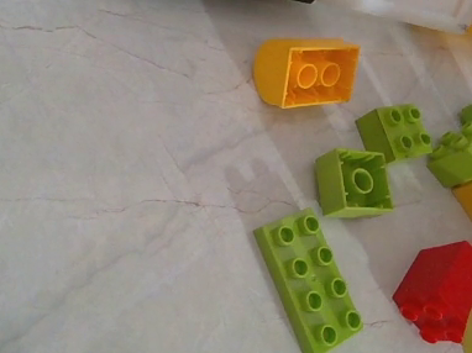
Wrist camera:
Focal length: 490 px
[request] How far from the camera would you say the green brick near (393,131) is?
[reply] 27.3 centimeters
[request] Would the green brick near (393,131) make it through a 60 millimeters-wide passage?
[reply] yes
